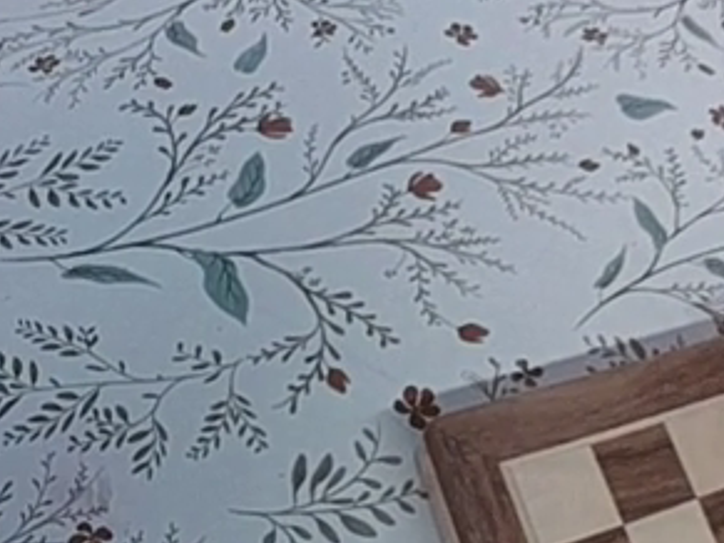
(1) Between the surface at x=633, y=41 and the surface at x=568, y=222, what's closest to the camera?
Solution: surface at x=568, y=222
(2) How far are the surface at x=63, y=232 and the surface at x=366, y=339 from each other (meters)?
Solution: 0.137
(3) How far does the camera sit from the surface at x=419, y=36 (meters)?
Solution: 0.425
